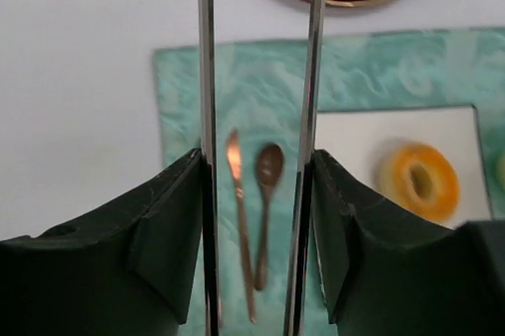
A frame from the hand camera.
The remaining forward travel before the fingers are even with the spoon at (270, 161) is 0.157 metres.
